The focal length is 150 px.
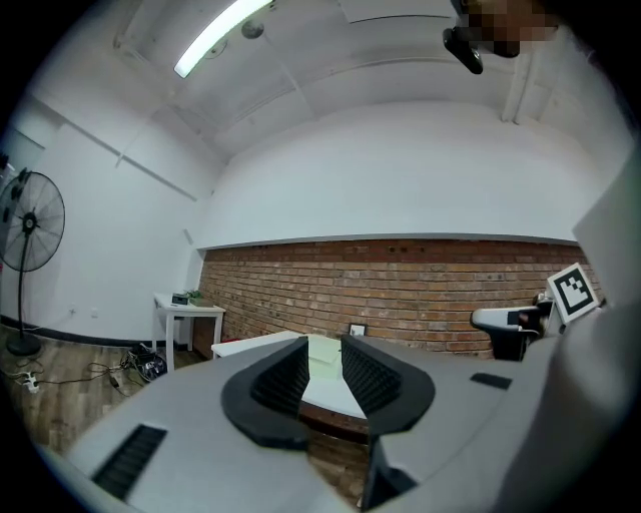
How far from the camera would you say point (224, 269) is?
5.134ft

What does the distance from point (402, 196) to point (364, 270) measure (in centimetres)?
53.2

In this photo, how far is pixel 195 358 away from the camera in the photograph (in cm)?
134.1

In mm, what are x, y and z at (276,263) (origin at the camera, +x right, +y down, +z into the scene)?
(-397, 39, 1276)

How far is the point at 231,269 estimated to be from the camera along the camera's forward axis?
59.32 inches

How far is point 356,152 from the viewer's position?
109.2cm

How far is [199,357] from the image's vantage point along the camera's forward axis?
1.37 meters

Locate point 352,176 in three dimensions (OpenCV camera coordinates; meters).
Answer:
(0.218, -0.611, 1.039)

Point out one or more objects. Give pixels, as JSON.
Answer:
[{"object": "ceiling light strip", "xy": [215, 35]}]

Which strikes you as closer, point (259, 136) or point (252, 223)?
point (252, 223)

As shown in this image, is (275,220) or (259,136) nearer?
(275,220)

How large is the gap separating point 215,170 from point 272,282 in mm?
2302

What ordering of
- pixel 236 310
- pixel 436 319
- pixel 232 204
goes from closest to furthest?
pixel 436 319 < pixel 236 310 < pixel 232 204

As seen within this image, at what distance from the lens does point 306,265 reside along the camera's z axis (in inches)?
45.35

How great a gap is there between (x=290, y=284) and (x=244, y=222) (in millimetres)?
806

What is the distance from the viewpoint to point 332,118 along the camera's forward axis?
1.39 m

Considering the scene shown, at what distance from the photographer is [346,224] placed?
955mm

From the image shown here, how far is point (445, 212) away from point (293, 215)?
103.6cm
